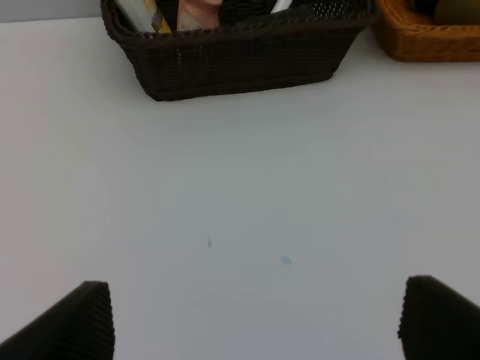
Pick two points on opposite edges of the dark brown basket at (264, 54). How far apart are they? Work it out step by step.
Real size ≈ 19.9 cm
Edges: (123, 50), (347, 50)
Size in pixels = 347 - 123 = 224 px
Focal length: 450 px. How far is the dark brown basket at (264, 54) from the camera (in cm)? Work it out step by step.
Depth = focal length × real size / size in pixels = 450 × 19.9 / 224 = 40.0 cm
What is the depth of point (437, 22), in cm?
49.9
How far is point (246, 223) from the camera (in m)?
0.35
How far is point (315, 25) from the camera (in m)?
0.37
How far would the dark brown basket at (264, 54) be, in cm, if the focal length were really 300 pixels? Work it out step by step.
Depth = focal length × real size / size in pixels = 300 × 19.9 / 224 = 26.7 cm
